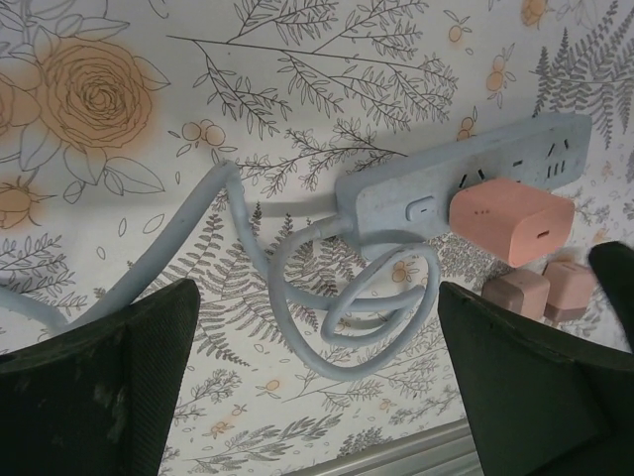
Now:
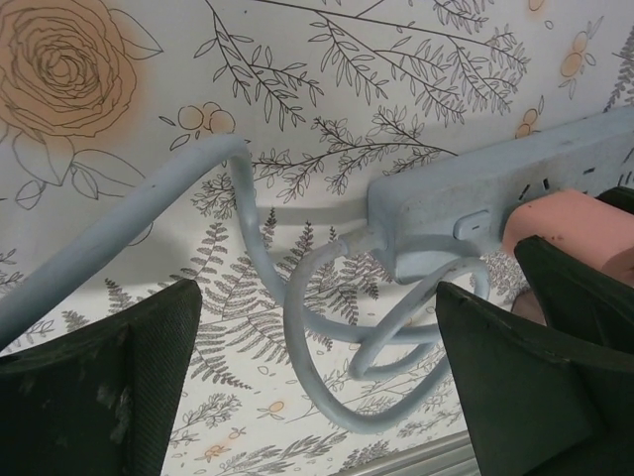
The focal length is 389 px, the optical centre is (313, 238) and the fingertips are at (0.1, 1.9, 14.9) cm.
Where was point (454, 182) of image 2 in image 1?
[400, 174]
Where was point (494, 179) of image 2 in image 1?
[434, 170]
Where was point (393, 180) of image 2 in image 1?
[354, 177]
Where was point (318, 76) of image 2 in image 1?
[287, 98]
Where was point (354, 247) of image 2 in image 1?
[325, 230]
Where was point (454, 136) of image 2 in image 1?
[402, 141]
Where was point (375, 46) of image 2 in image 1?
[330, 73]
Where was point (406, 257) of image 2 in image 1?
[368, 236]
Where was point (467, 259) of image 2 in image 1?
[420, 237]
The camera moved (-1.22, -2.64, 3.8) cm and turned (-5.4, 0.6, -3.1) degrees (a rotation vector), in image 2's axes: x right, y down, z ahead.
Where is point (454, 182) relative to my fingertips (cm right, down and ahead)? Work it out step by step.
Same point in image 1: (400, 174)
Lens distortion: small
With the camera's turn undone = (400, 174) rotated by (5.4, -0.6, 3.1) degrees = (402, 141)
Parallax in x = 402 - 454 = -52 px
Pixels from centre = 402 - 313 = 89 px
Depth = (focal length * move right - pixels from centre * move ahead) / parallax = (389 * (-1.22) - 89 * 3.8) / (-52) = (-474.58 - 338.2) / (-52) = -812.78 / (-52) = 15.6 cm
Right of the camera = (x - centre x) * depth / focal length = (454 - 313) * 15.6 / 389 = 5.7 cm
Down from the camera = (y - centre y) * depth / focal length = (182 - 238) * 15.6 / 389 = -2.2 cm
Offset = (right, down, depth) - fingertips = (5.7, -2.2, 15.6) - (0.1, 1.9, 14.9) = (5.6, -4.1, 0.7) cm
Would closing now pinch that exact spot? no
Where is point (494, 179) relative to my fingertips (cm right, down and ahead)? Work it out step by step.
Same point in image 1: (434, 170)
Lens distortion: small
With the camera's turn undone = (434, 170) rotated by (5.4, -0.6, 3.1) degrees = (437, 138)
Parallax in x = 437 - 494 = -57 px
Pixels from centre = 437 - 313 = 124 px
Depth = (focal length * move right - pixels from centre * move ahead) / parallax = (389 * (-1.22) - 124 * 3.8) / (-57) = (-474.58 - 471.2) / (-57) = -945.78 / (-57) = 16.6 cm
Right of the camera = (x - centre x) * depth / focal length = (494 - 313) * 16.6 / 389 = 7.7 cm
Down from the camera = (y - centre y) * depth / focal length = (179 - 238) * 16.6 / 389 = -2.5 cm
Offset = (right, down, depth) - fingertips = (7.7, -2.5, 16.6) - (0.1, 1.9, 14.9) = (7.6, -4.4, 1.7) cm
Would closing now pinch that exact spot? no
